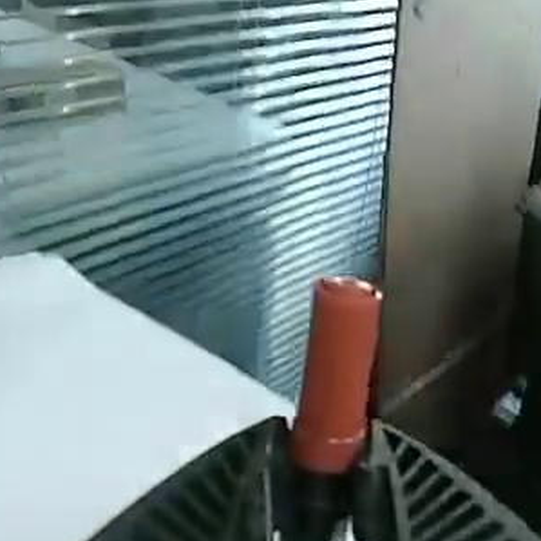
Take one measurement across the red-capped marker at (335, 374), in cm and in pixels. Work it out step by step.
Actual span ≈ 1.1 cm
Edge pixels: (304, 370), (372, 380)
Span in the image = sqrt((372 - 304)^2 + (380 - 370)^2) = 69 px
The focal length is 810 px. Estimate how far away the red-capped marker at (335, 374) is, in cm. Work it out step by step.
Depth = focal length * actual span / span in the image = 810 * 1.1 / 69 = 12.9 cm
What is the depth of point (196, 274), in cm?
97.1
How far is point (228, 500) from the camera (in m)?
0.109
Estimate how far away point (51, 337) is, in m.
0.673
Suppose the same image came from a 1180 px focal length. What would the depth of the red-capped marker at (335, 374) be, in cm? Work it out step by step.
Depth = focal length * actual span / span in the image = 1180 * 1.1 / 69 = 18.8 cm
